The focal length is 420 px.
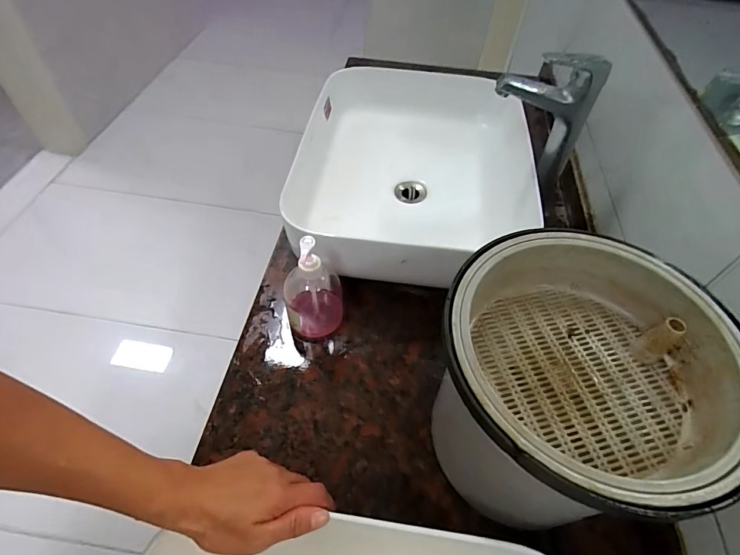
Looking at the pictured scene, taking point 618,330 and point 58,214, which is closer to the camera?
point 618,330

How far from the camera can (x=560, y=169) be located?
743mm

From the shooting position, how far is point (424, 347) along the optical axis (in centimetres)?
63.1

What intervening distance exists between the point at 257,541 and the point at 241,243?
5.350ft

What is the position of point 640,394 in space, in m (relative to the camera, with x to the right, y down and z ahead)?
(0.259, 0.112, 0.403)

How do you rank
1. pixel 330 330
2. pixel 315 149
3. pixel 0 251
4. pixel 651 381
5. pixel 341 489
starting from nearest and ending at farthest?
pixel 651 381
pixel 341 489
pixel 330 330
pixel 315 149
pixel 0 251

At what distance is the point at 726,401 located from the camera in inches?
13.53

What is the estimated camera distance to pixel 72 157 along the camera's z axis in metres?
1.830

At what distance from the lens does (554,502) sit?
436 mm

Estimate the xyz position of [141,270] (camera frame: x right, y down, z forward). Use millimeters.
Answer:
(-1054, -31, 1941)

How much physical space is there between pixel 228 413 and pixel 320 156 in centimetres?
47.8

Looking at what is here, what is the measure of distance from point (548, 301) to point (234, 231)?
1592mm

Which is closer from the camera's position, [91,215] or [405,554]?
[405,554]

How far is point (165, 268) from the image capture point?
195.3 centimetres

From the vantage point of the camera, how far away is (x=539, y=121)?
1.106 m

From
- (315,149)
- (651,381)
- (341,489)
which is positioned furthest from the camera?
(315,149)

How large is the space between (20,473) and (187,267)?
177.2cm

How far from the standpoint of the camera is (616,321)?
0.451 m

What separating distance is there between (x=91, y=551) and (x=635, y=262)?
132.7cm

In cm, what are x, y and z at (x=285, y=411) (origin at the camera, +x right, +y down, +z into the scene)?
(-11.3, 17.9, 56.3)

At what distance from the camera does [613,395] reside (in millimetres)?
402

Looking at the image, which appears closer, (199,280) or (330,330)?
(330,330)

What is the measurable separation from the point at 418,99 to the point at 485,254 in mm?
629
